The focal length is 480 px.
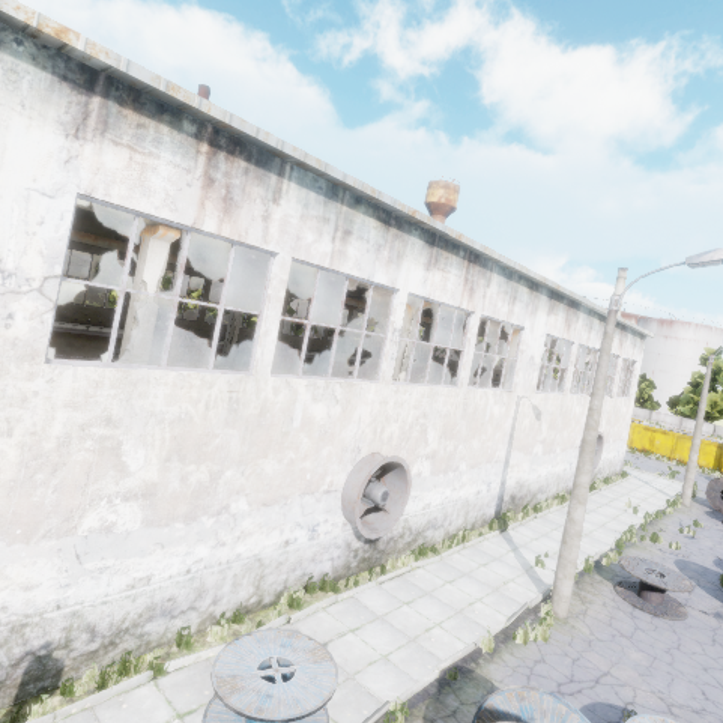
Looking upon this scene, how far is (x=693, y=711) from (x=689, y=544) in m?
12.9

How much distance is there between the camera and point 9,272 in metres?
7.05

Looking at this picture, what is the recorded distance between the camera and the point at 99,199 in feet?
25.0

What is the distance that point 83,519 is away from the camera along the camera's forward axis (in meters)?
8.46

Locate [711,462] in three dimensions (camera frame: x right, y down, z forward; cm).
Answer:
(3057, 870, 4072)

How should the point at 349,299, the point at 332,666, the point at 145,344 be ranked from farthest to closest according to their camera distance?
1. the point at 349,299
2. the point at 145,344
3. the point at 332,666

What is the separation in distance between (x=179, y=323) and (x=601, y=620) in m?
24.2

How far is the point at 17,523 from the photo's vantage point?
7793mm

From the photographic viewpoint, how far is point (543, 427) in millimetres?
21849

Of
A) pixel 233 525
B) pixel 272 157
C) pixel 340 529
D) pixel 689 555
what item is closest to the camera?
pixel 272 157

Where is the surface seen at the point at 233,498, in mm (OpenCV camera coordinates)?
(-2636, 2825, 10489)

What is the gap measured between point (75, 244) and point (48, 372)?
19.2 meters

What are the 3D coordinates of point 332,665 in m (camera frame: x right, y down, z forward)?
(-0.46, 5.30, 8.89)

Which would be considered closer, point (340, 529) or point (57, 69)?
point (57, 69)

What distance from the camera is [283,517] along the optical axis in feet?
38.0

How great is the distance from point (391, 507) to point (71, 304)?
1925 centimetres

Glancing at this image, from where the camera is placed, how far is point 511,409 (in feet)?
63.0

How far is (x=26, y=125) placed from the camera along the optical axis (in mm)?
6814

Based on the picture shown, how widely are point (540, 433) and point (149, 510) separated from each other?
17.3 metres

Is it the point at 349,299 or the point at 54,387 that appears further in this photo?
the point at 349,299

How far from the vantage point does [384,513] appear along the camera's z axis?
13964 mm

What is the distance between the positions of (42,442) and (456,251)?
11.4m

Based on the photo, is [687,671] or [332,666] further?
[687,671]
